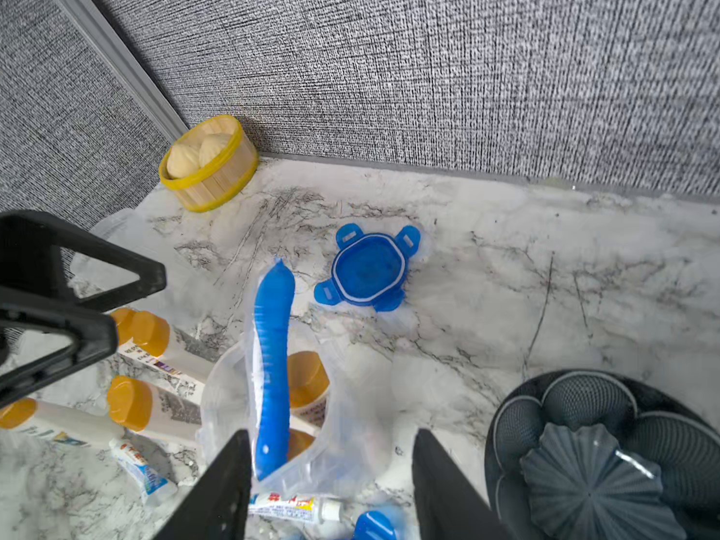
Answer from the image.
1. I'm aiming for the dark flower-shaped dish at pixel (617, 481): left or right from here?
right
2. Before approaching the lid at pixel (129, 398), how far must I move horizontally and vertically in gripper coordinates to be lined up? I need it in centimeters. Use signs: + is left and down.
[+14.8, +9.7]
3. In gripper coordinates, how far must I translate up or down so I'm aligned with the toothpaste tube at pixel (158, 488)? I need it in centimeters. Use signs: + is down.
+22.9
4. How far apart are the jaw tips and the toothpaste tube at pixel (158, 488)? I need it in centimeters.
31.0
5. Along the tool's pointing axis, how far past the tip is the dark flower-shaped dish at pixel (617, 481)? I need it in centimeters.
5.9
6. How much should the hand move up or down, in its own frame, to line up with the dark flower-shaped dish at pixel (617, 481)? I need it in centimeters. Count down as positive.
+10.8
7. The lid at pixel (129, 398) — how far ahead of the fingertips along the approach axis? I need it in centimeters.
10.6
